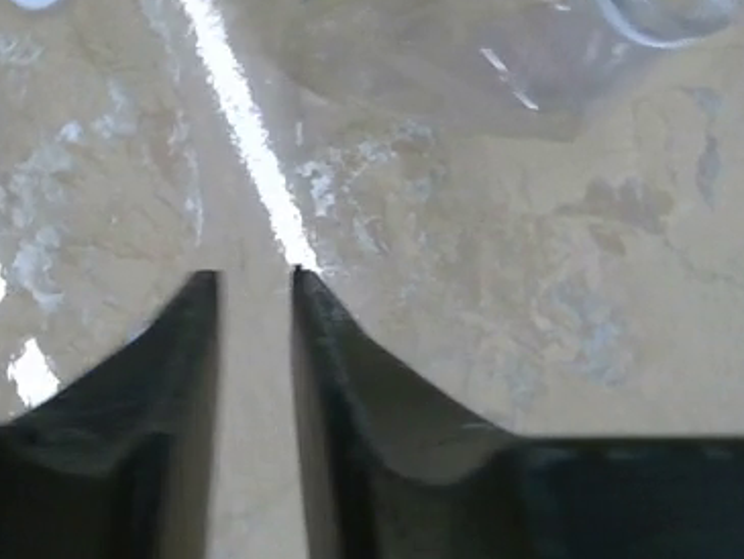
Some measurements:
> Cutting the print down the middle and keeping only the right piece, would you still have most of the bottle located at (x=500, y=1)?
yes
> To shove the bottle located at (x=500, y=1) toward the middle of the image, which side of it do you press on, right or left?
right
